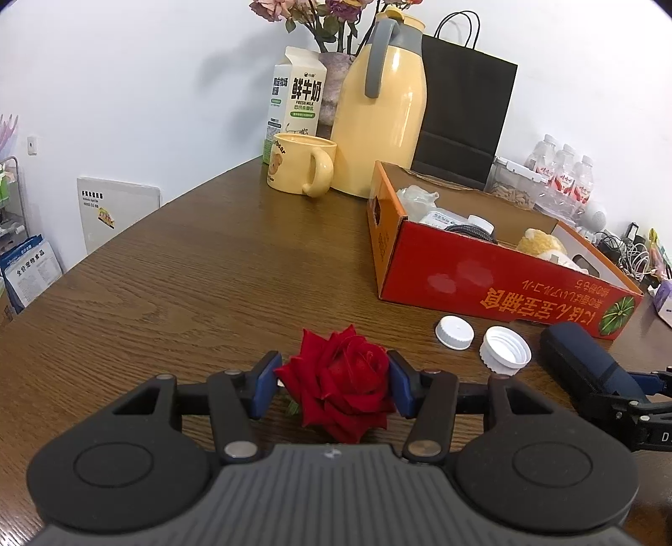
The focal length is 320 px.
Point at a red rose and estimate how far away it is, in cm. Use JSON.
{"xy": [336, 381], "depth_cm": 12.5}
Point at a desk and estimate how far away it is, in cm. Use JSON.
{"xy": [188, 274], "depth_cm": 23.3}
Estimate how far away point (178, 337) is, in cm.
17.6
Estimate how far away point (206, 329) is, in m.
0.188
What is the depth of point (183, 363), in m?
0.162
